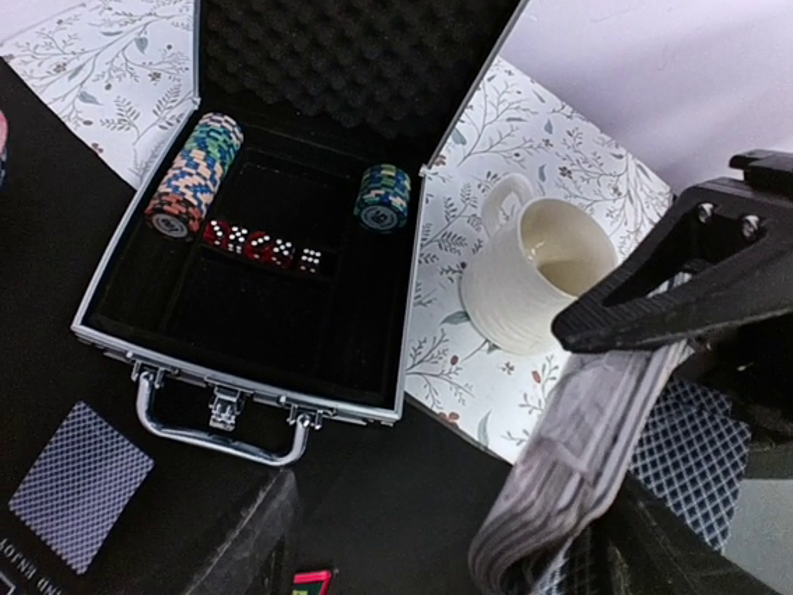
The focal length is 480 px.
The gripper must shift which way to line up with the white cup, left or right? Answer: right
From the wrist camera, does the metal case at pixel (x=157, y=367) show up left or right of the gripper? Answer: left
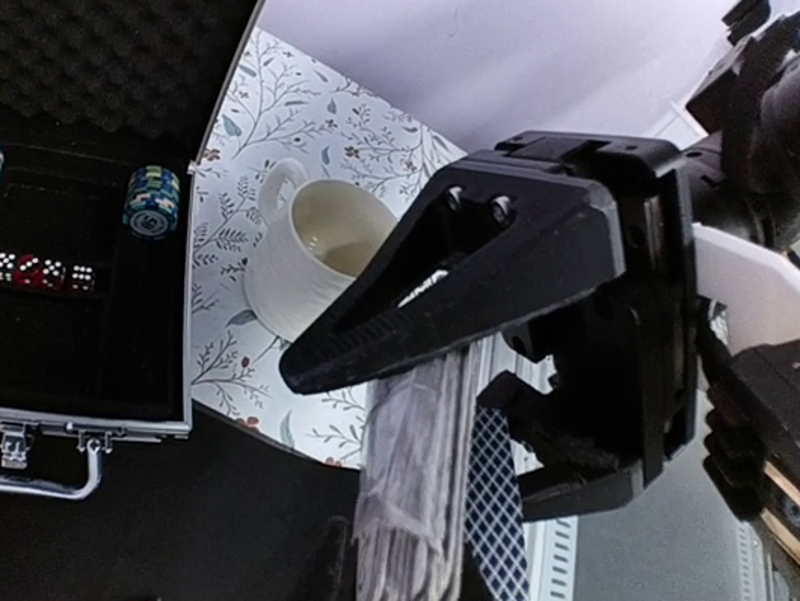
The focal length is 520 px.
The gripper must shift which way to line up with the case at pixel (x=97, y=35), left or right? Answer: left
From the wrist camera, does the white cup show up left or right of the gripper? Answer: left
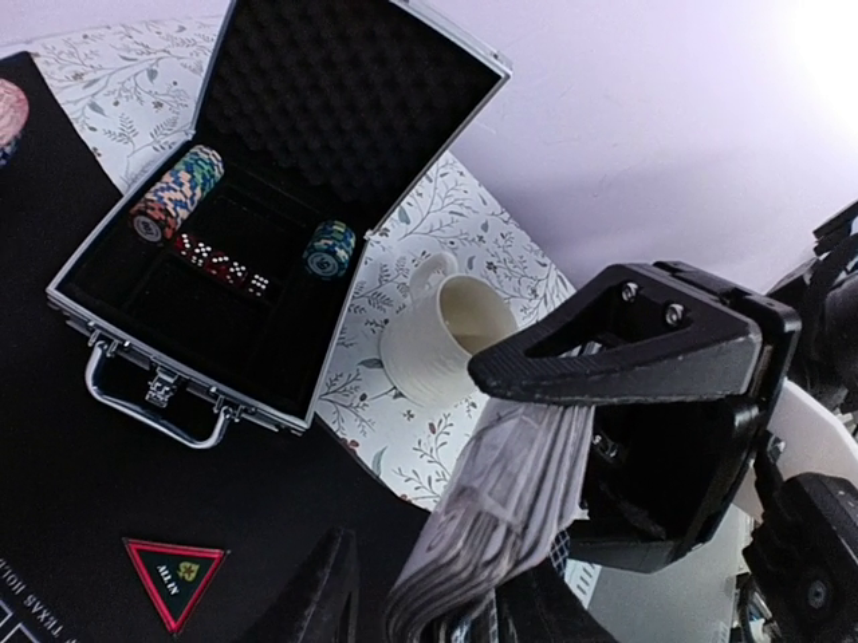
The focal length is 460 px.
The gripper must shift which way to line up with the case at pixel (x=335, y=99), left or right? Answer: left
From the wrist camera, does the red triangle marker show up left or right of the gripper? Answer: left
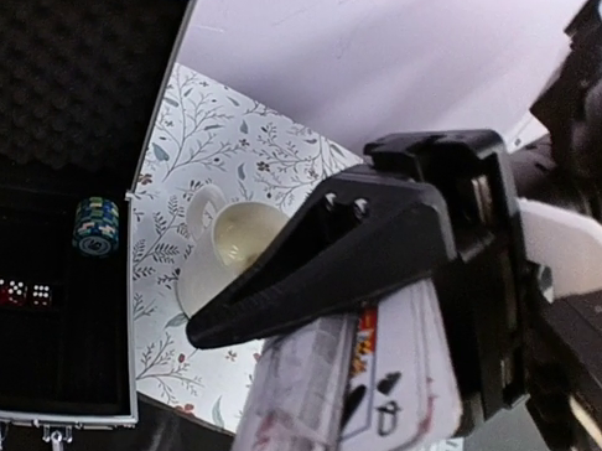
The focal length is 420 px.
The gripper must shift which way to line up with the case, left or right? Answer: left
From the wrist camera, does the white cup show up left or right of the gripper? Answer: left
